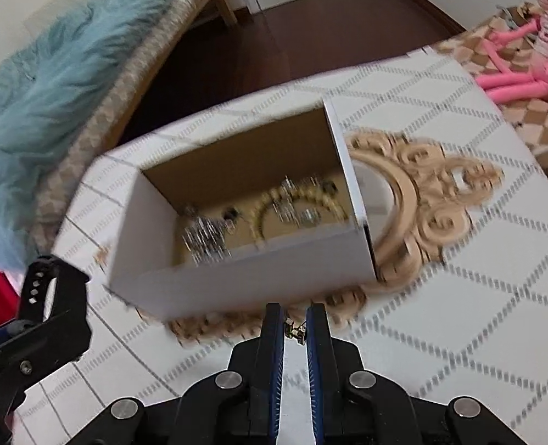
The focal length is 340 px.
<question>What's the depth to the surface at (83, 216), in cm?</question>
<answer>41.7 cm</answer>
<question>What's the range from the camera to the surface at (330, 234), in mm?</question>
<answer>178 mm</answer>
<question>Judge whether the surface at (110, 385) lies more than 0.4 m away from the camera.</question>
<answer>No</answer>
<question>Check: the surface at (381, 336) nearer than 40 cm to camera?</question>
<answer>Yes</answer>
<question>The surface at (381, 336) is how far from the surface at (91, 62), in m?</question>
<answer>0.846 m</answer>
